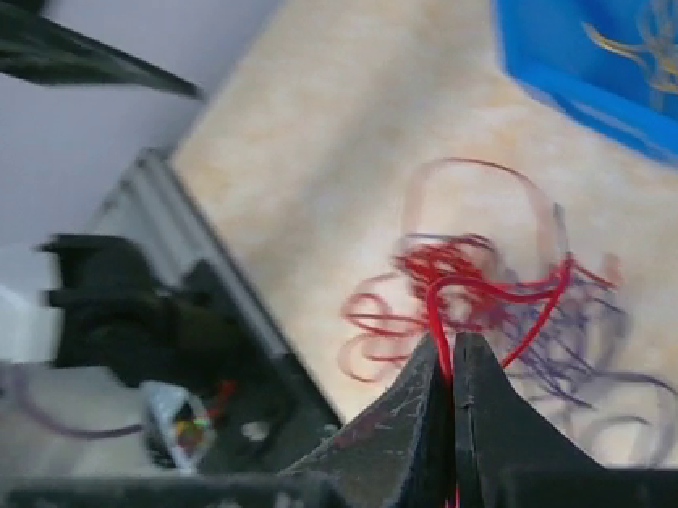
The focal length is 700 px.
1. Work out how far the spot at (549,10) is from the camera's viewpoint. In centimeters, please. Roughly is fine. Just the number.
39
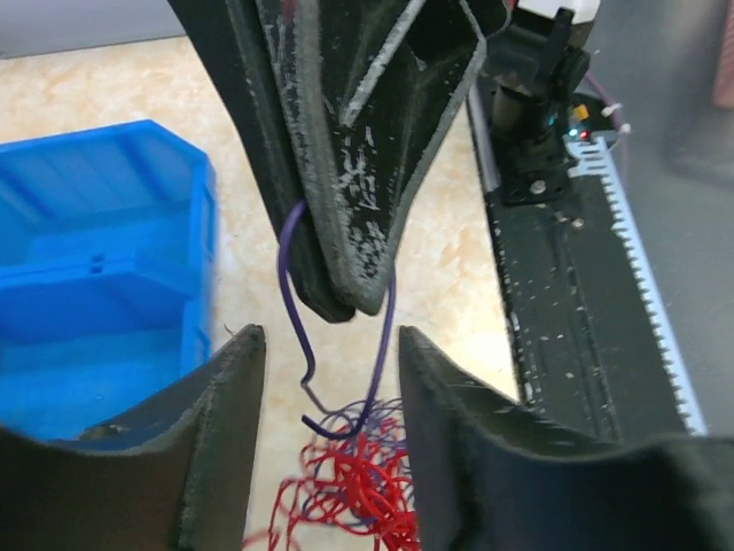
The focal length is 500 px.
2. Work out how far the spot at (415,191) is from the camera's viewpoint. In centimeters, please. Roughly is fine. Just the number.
11
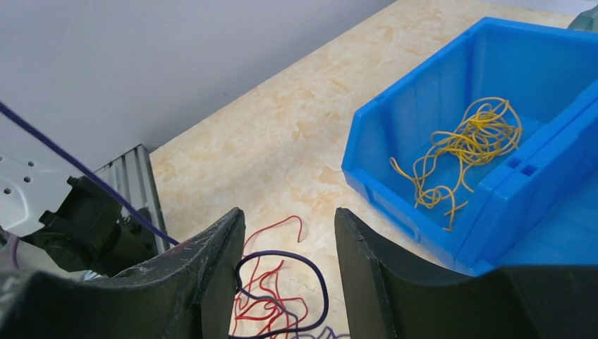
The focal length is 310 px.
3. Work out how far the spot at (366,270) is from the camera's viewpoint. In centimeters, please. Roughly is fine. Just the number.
9
